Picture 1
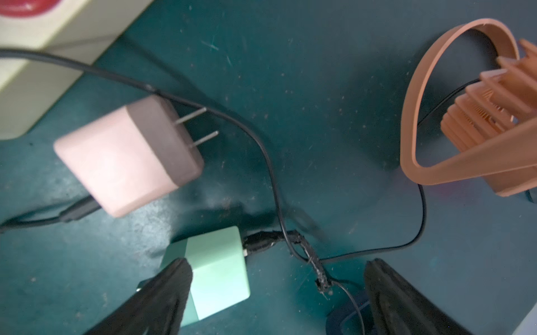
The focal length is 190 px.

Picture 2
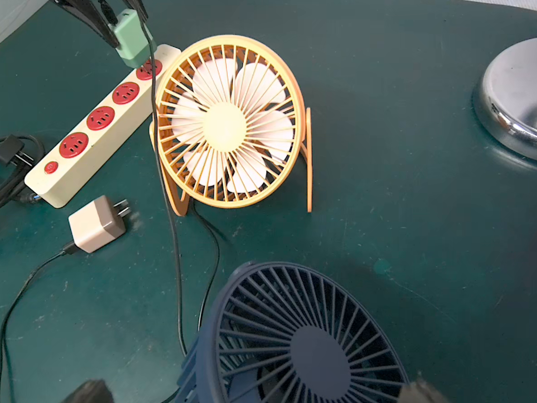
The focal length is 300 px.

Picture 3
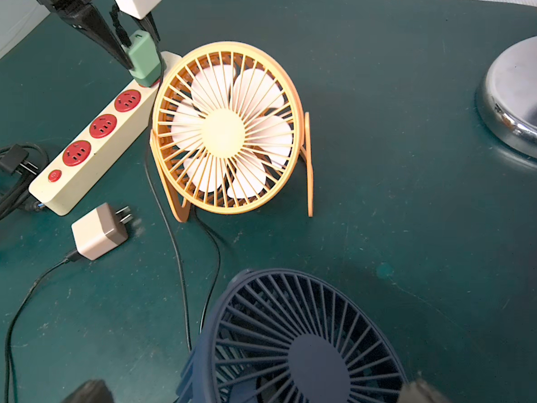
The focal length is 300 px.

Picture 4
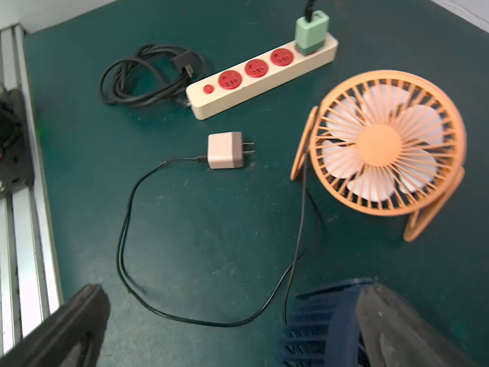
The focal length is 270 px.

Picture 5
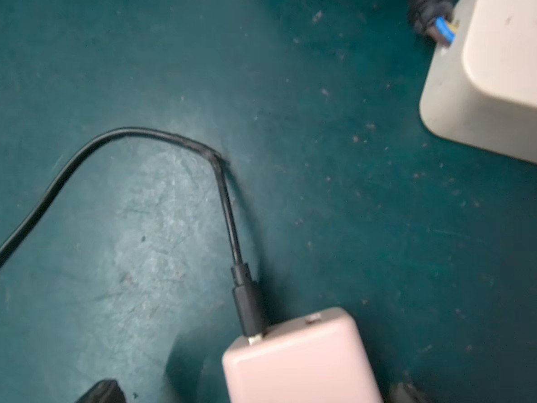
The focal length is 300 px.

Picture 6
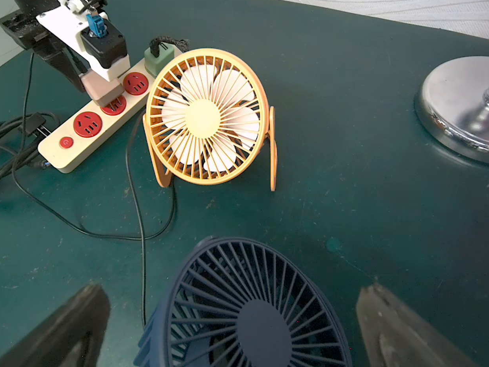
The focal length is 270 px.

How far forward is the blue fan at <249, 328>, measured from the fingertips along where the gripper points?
approx. 3.7 cm
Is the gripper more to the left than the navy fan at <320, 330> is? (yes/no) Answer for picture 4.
yes
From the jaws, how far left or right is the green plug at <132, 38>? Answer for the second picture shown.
left 13.8 cm
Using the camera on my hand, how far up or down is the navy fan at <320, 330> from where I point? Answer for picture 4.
down 9.6 cm
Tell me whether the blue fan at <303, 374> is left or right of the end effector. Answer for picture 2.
right
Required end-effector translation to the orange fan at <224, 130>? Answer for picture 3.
left 2.2 cm, then up 3.9 cm, then forward 21.4 cm
